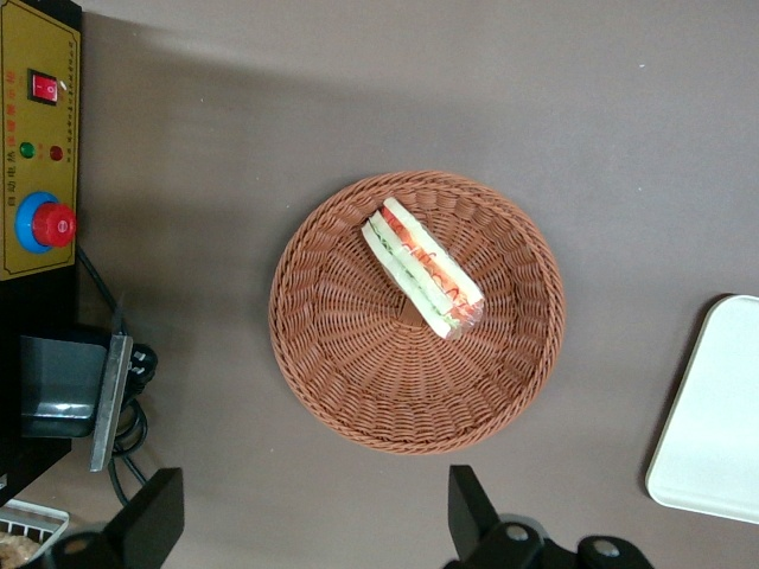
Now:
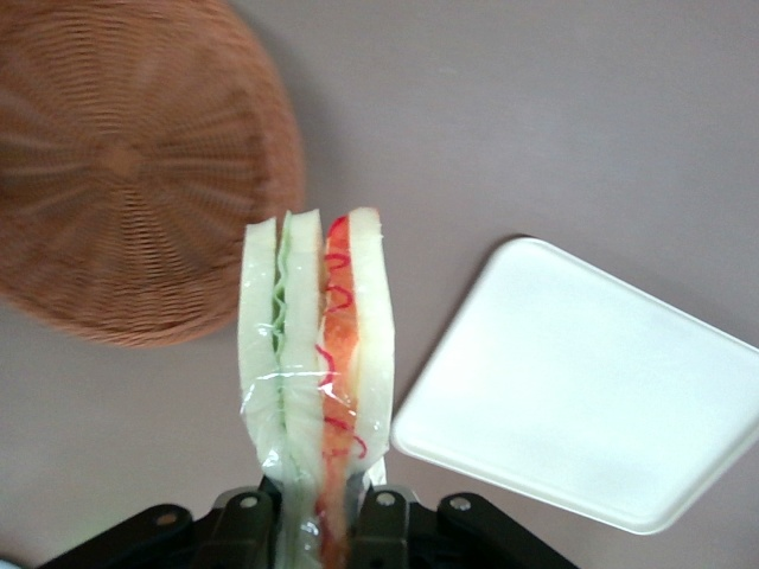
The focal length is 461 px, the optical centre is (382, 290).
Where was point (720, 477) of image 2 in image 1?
out of view
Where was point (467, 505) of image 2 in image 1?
on the gripper
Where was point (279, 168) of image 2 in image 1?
[542, 290]
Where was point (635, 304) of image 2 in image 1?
out of view
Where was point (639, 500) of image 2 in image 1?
out of view
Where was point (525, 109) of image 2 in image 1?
[707, 200]
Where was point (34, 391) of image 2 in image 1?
[342, 508]
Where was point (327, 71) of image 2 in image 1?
[551, 212]
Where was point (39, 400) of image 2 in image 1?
[345, 514]
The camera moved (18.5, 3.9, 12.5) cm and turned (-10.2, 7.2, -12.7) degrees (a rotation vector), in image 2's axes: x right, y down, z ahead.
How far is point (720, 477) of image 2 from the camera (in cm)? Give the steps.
Same point in image 1: out of view, so can't triangulate
Depth by eye ≈ 54.0 cm
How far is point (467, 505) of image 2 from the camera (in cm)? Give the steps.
Same point in image 1: it moves with the camera, so can't triangulate
Depth by eye ≈ 10.7 cm
